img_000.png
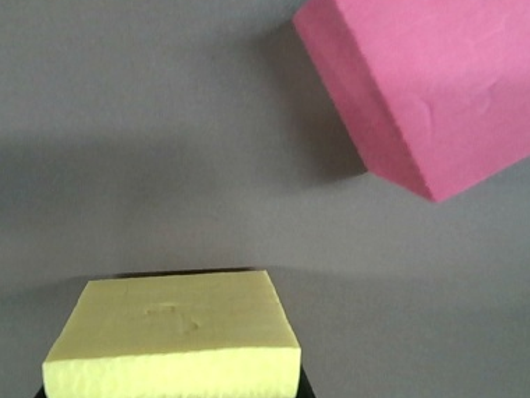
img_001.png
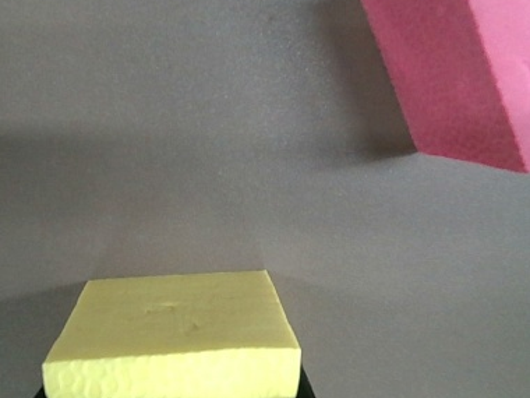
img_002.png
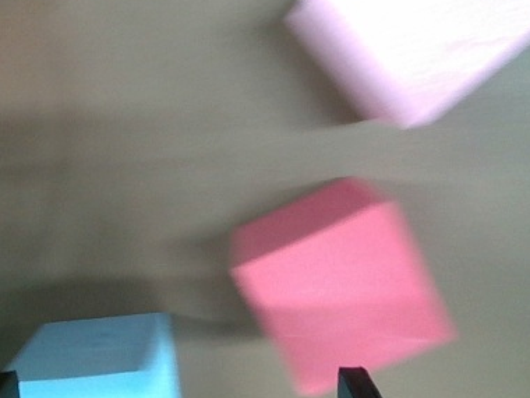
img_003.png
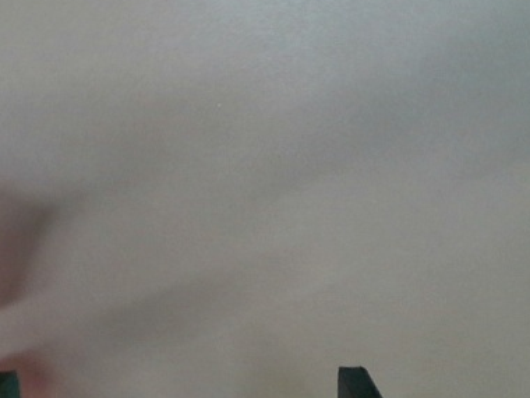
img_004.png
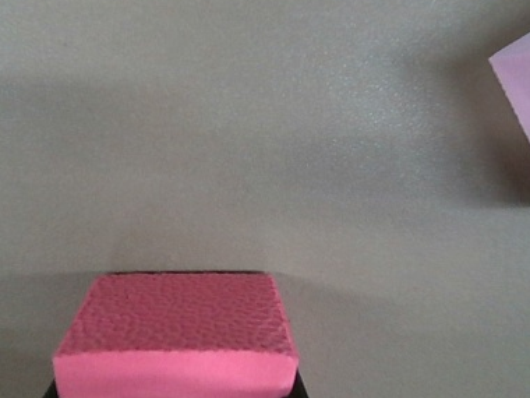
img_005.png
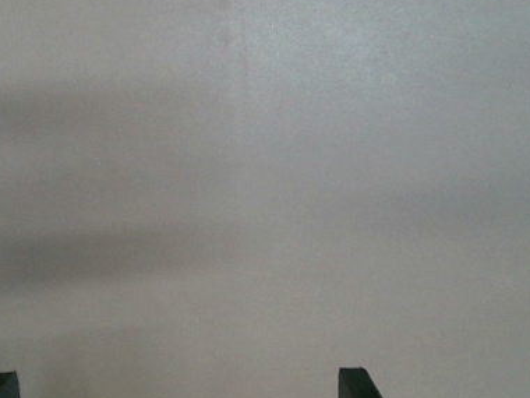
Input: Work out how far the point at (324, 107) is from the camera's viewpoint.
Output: 0.356 meters
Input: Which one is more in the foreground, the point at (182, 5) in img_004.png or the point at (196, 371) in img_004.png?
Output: the point at (196, 371) in img_004.png
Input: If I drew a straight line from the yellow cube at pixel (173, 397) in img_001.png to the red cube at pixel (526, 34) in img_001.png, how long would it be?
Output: 0.117 meters
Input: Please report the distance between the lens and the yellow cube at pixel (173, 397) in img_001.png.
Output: 0.125 meters
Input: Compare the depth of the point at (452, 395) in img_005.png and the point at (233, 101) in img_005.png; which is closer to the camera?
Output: the point at (233, 101) in img_005.png
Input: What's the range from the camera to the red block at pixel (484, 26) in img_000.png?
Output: 0.126 meters
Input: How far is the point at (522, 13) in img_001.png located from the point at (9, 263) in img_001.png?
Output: 0.169 meters
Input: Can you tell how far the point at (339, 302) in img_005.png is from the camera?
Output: 0.389 meters
